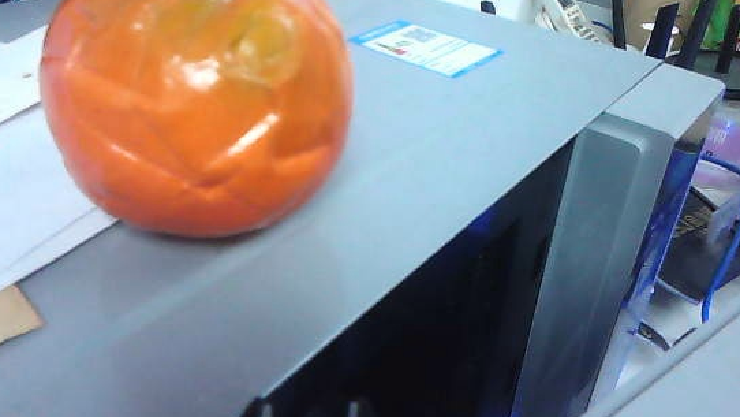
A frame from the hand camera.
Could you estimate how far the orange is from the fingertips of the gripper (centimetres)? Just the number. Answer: 7.2
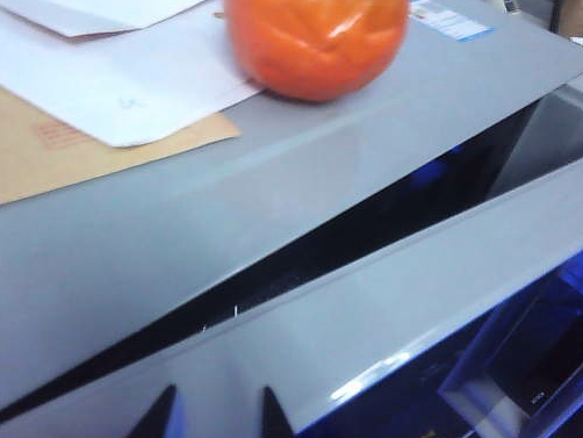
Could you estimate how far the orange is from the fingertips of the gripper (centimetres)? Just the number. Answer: 13.9
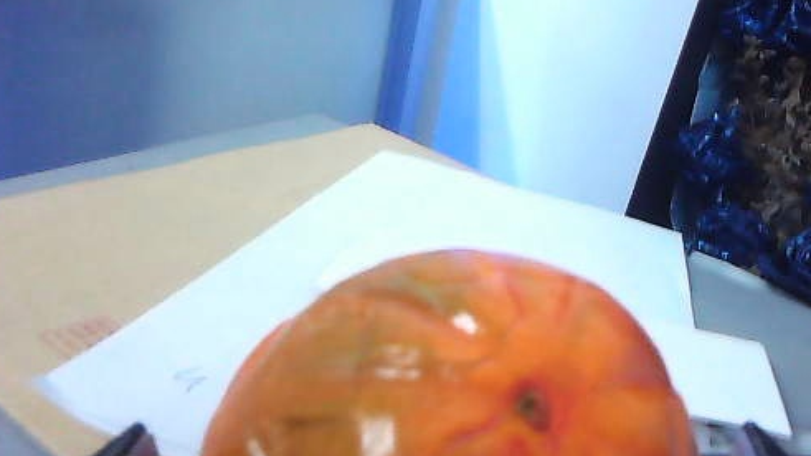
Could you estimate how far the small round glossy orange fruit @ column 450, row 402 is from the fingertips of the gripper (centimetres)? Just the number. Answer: 0.6
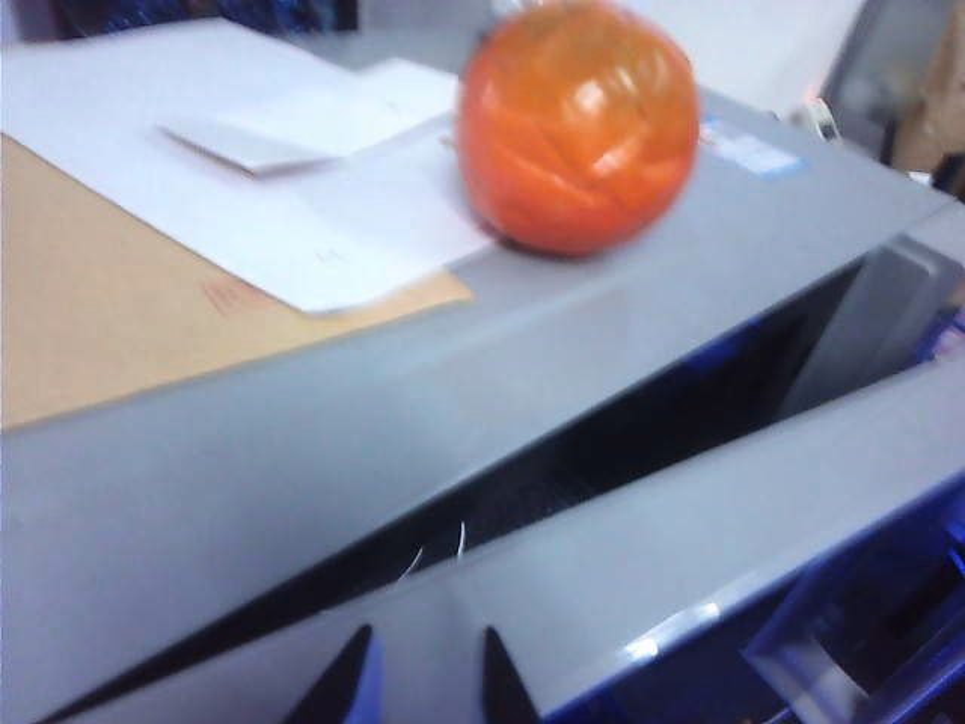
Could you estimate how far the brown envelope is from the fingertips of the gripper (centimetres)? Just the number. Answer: 12.8
